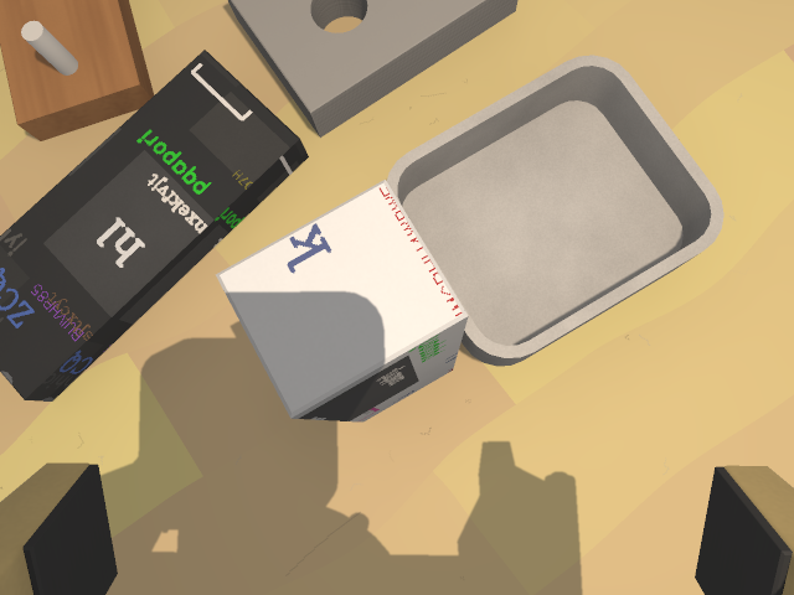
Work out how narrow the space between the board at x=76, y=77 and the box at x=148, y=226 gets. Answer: 10 millimeters
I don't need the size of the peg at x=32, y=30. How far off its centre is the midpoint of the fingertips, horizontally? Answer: 212 millimeters
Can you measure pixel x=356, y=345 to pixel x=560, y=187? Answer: 156 millimeters
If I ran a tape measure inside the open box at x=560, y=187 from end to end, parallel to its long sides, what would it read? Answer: 91 millimeters
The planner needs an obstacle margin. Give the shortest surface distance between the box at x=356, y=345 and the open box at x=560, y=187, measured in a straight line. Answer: 8 millimeters
